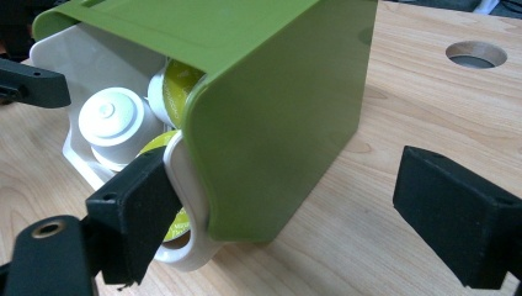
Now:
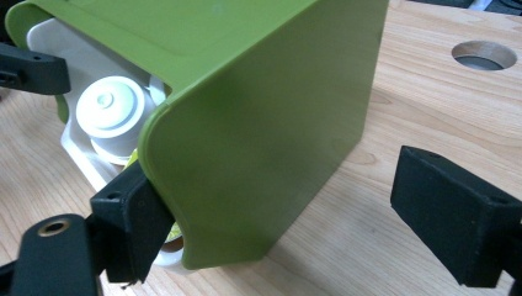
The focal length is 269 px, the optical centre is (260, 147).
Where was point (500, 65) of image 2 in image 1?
[492, 64]
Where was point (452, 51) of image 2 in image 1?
[446, 50]
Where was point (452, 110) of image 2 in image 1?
[444, 104]
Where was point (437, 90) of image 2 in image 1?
[431, 86]
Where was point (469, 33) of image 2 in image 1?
[463, 34]
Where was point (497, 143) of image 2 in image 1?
[484, 134]
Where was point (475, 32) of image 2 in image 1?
[469, 33]
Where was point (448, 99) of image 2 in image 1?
[441, 94]
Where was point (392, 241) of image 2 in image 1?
[384, 220]
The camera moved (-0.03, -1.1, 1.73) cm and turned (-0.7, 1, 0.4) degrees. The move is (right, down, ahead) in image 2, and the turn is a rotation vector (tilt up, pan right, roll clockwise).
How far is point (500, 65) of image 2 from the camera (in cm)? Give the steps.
In image 1: (492, 64)
Lens distortion: small
Corrected for the turn = (492, 64) rotated by (0.7, -1, -0.4) degrees = (484, 60)
Shift in x = 484 - 500 = -16 px
Pixels from centre = 484 - 260 = 224 px
Depth = (focal length · move right - pixels from centre · move ahead) / shift = (269 · (-0.03) - 224 · 1.73) / (-16) = (-8.07 - 387.52) / (-16) = -395.59 / (-16) = 24.7 cm
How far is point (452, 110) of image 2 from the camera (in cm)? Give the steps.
In image 1: (444, 104)
Lens distortion: small
Corrected for the turn = (444, 104) rotated by (0.7, -1, -0.4) degrees = (437, 100)
Shift in x = 437 - 452 = -15 px
Pixels from centre = 437 - 260 = 177 px
Depth = (focal length · move right - pixels from centre · move ahead) / shift = (269 · (-0.03) - 177 · 1.73) / (-15) = (-8.07 - 306.21) / (-15) = -314.28 / (-15) = 21.0 cm
